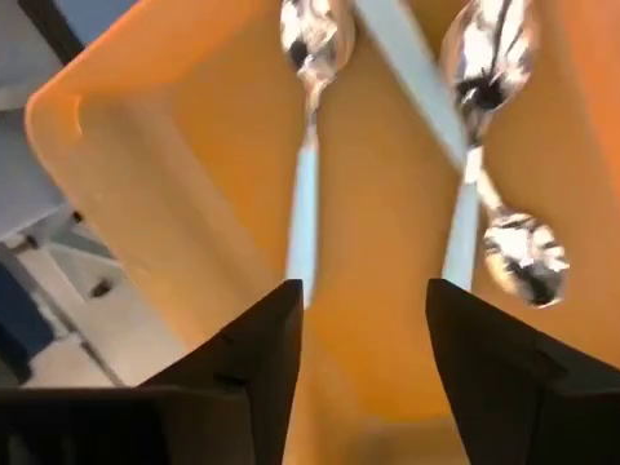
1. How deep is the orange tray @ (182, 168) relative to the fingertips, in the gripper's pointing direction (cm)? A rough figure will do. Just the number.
11
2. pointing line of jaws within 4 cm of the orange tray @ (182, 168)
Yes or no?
No.
